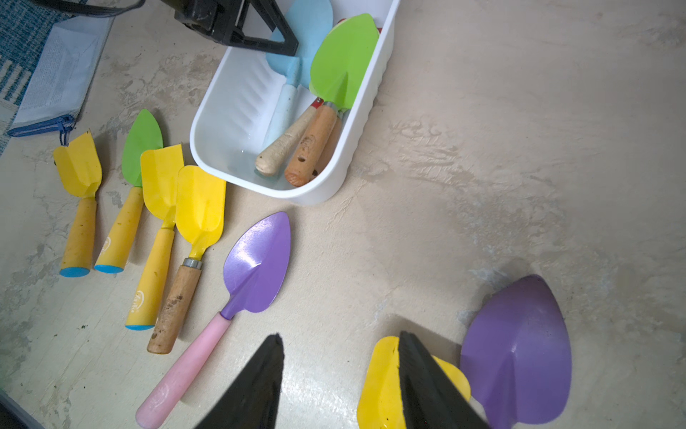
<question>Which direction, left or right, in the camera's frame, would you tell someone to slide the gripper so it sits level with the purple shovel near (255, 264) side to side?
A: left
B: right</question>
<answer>A</answer>
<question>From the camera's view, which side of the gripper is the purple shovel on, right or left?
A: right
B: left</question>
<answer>B</answer>
